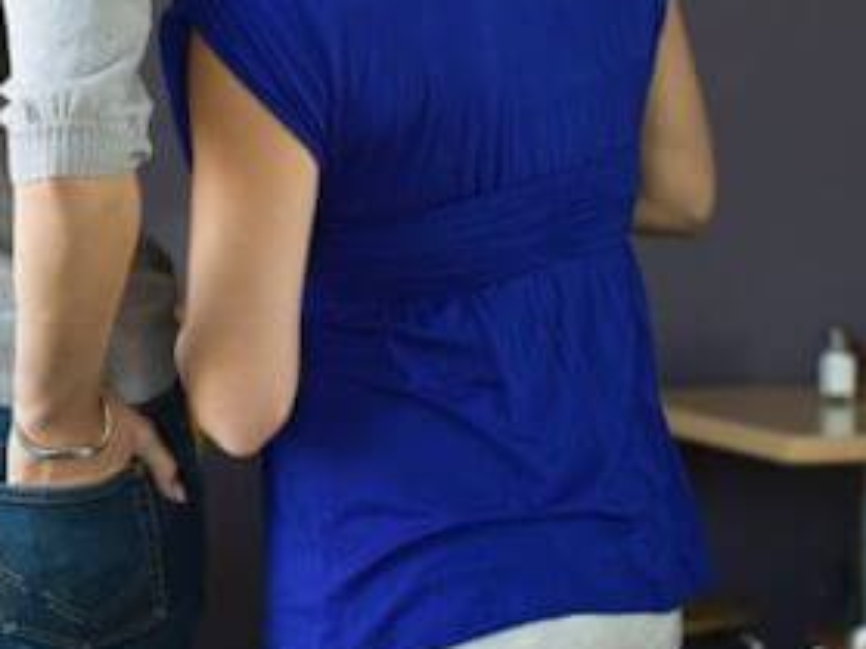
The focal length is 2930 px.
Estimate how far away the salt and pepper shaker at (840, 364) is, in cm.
400.4
